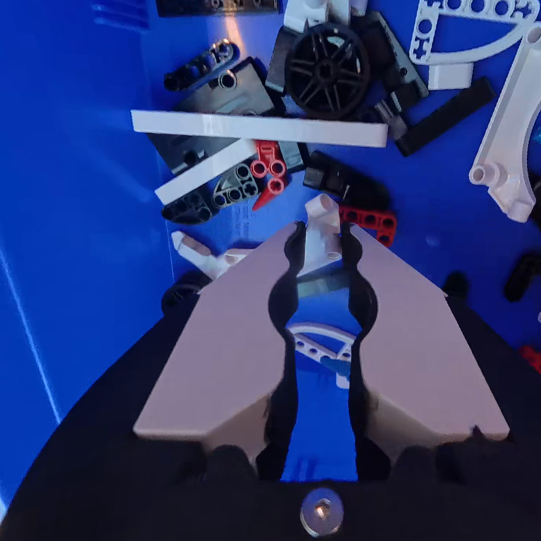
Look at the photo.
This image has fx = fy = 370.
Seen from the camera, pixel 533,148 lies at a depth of 128 mm.
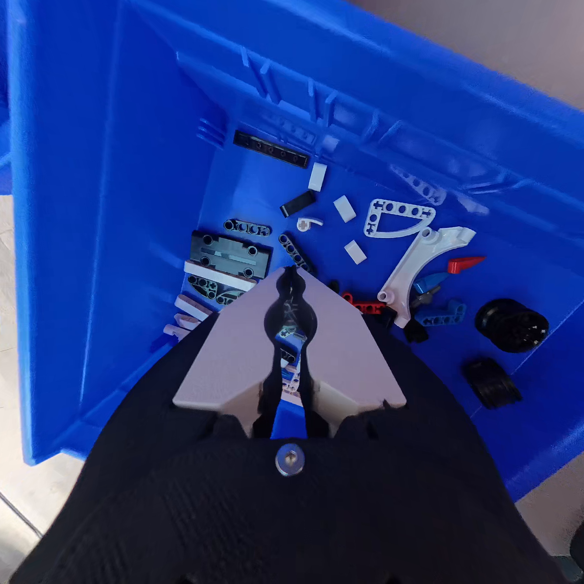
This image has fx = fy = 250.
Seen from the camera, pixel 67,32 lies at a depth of 68 mm.
